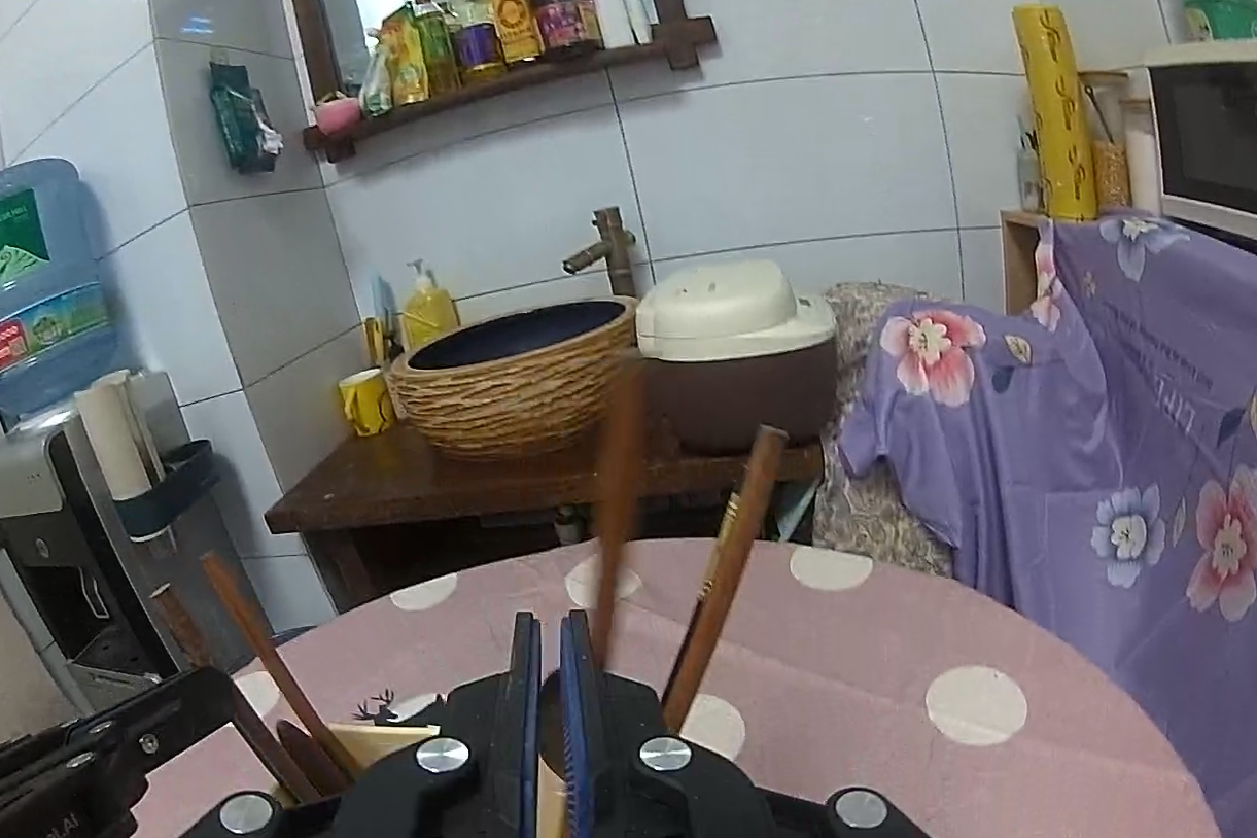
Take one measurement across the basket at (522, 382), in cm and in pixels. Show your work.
Physical size: about 30.5 cm
Edge pixels: (398, 407), (616, 365)
Size in pixels = sqrt((616 - 398)^2 + (407 - 365)^2) = 222 px
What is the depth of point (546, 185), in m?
1.053
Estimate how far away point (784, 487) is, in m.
0.745
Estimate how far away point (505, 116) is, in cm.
100.9
